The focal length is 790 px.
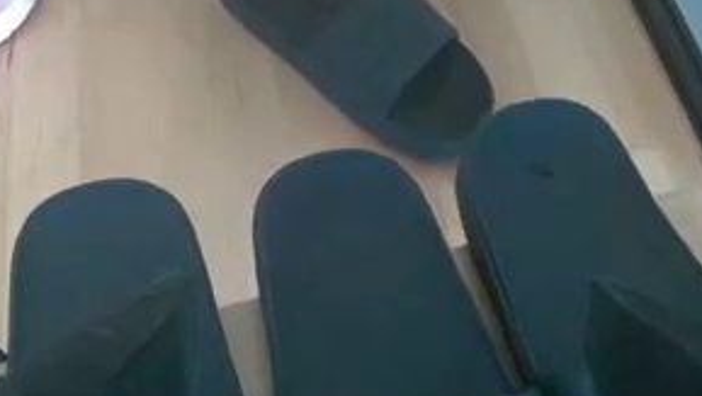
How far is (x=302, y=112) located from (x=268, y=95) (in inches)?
1.13

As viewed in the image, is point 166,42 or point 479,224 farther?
point 166,42

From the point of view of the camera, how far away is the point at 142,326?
3.55 inches

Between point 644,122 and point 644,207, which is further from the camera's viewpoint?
point 644,122

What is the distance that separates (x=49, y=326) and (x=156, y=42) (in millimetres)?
346

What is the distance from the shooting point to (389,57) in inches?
20.96

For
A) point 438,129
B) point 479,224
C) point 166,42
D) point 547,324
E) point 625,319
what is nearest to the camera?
point 625,319

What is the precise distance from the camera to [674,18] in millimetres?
613

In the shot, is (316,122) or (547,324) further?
(316,122)

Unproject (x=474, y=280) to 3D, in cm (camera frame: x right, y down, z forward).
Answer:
(5.0, 3.3, 32.4)

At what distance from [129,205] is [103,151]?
0.240m

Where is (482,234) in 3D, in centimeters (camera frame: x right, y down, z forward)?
(5.3, 1.5, 32.1)

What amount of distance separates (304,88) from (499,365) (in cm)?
32.9

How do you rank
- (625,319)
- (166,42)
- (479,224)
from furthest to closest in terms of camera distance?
(166,42)
(479,224)
(625,319)

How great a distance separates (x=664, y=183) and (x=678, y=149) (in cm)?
3.2

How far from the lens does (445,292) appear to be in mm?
302

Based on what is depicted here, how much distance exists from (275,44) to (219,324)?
0.318 metres

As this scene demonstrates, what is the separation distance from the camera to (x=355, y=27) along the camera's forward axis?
0.535 metres

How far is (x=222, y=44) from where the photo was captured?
1.936ft

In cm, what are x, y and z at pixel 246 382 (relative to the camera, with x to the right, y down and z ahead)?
(-4.0, 7.0, 29.9)

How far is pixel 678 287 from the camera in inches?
12.05

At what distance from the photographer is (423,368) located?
28.3cm

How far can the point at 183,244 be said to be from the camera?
30.7 centimetres
